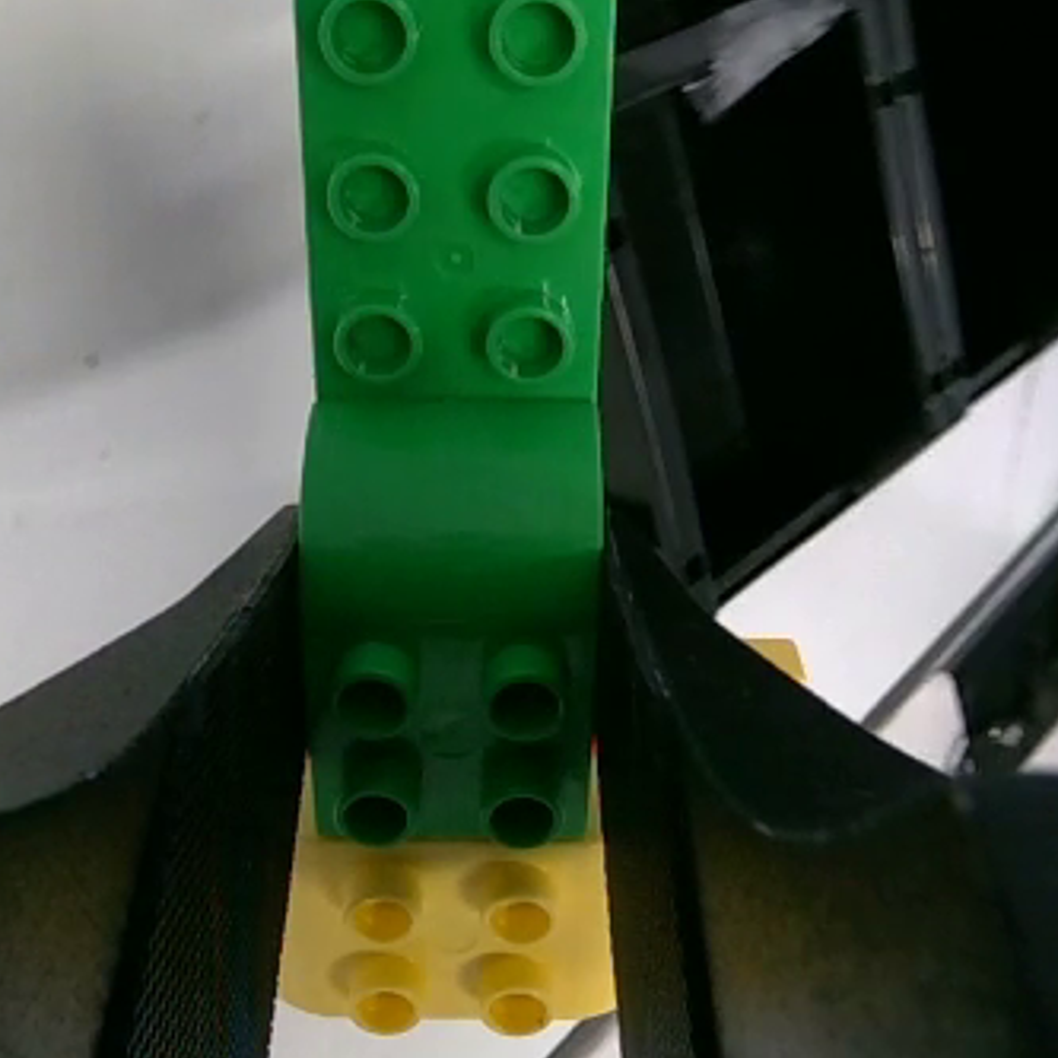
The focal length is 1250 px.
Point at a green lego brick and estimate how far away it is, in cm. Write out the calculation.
Position in the image: (455, 58)
Edges: (307, 167), (605, 171)
Span in pixels = sqrt((605 - 307)^2 + (171 - 167)^2) = 298 px
Actual span: about 3.0 cm
Distance from the camera = focal length * actual span / span in pixels = 1250 * 3.0 / 298 = 12.6 cm
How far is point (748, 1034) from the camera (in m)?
0.060
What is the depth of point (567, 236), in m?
0.128
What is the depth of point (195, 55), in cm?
29.9
